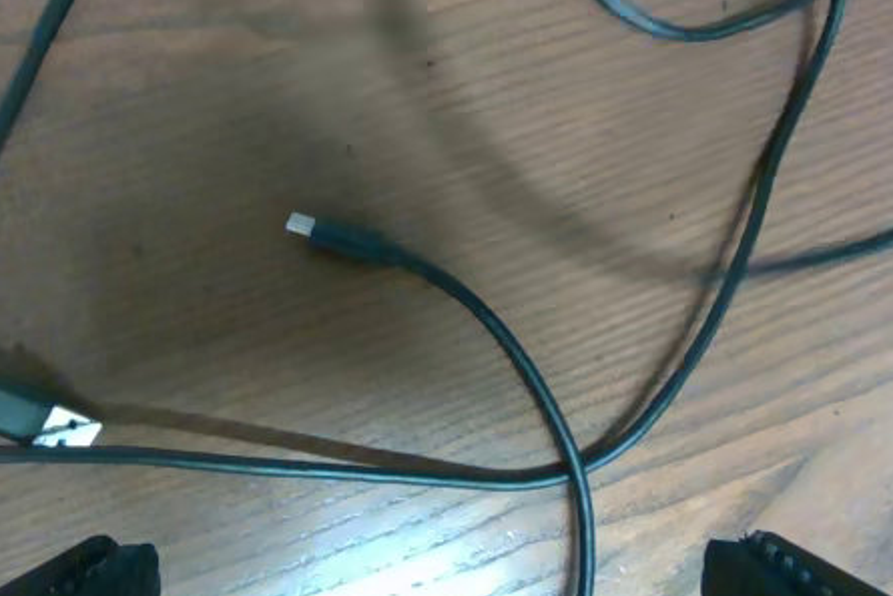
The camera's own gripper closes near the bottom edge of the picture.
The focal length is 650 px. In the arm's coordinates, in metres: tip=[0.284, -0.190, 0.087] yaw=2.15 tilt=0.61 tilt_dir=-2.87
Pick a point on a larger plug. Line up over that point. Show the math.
Larger plug: pixel (23, 410)
Where the gripper would land: (359, 503)
Error right in the image ≈ -0.088 m
Error up in the image ≈ 0.026 m
Image right, in the arm's axes = (cos(yaw), sin(yaw)) = (cos(2.15), sin(2.15)) = (-0.547, 0.837)
Image up, in the arm's axes = (-sin(yaw), cos(yaw)) = (-0.837, -0.547)
Move = error right * image right + error up * image up = -0.088 * (-0.547, 0.837) + 0.026 * (-0.837, -0.547) = (0.026, -0.088) m
Target = tip + move = (0.284, -0.190) + (0.026, -0.088) = (0.310, -0.278) m
Distance to move = sqrt(0.026^2 + (-0.088)^2) = 0.092 m
Already lined up (within 0.02 m)? 0.092 >= 0.02, so no
